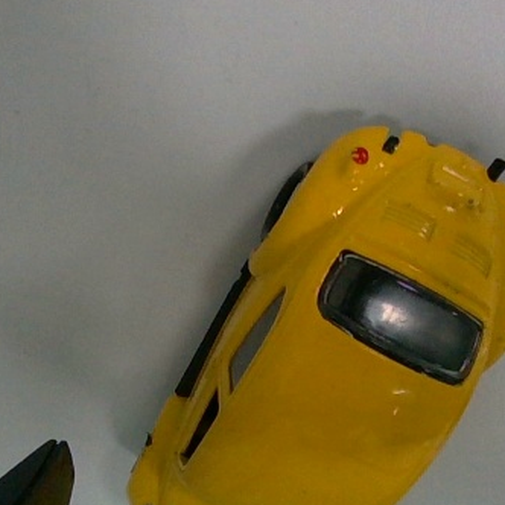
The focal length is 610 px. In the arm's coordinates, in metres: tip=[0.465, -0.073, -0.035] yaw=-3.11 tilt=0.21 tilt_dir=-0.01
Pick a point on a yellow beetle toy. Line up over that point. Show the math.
Yellow beetle toy: pixel (350, 374)
Going straight down, the gripper lands at: (303, 442)
Offset right in the image ≈ 0.007 m
Offset up in the image ≈ 0.016 m
Image right, in the arm's axes = (cos(yaw), sin(yaw)) = (cos(-3.11), sin(-3.11)) = (-1.000, -0.032)
Image up, in the arm's axes = (-sin(yaw), cos(yaw)) = (0.032, -1.000)
Move = offset right · image right + offset up · image up = 0.007 · (-1.000, -0.032) + 0.016 · (0.032, -1.000) = (-0.006, -0.016) m
Goal = tip + move = (0.465, -0.073) + (-0.006, -0.016) = (0.459, -0.089) m
Distance to move = √((-0.006)² + (-0.016)²) = 0.017 m
Lined up before moving (within 0.02 m)? 0.017 < 0.02, so yes
